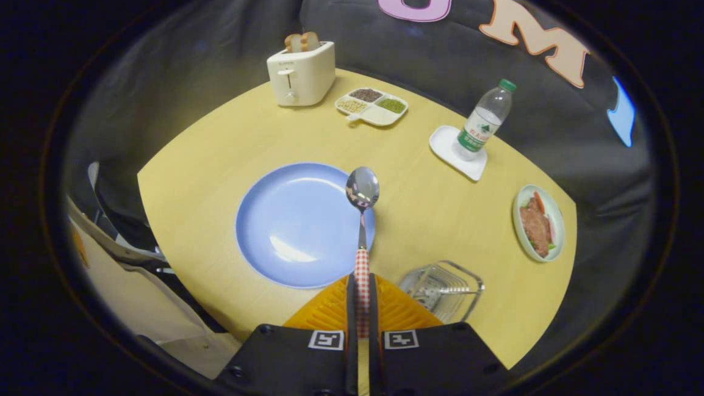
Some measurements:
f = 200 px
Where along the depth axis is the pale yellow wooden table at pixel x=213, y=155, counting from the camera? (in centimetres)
38.3 centimetres.

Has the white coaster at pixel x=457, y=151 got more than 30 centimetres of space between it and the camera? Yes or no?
Yes.

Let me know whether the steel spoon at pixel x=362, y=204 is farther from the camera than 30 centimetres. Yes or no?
No.

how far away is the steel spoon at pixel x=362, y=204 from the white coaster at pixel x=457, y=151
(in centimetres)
32.2 centimetres.

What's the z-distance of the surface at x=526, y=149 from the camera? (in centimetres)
46.0 centimetres.

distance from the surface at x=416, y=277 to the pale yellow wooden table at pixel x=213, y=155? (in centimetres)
50.8 centimetres.

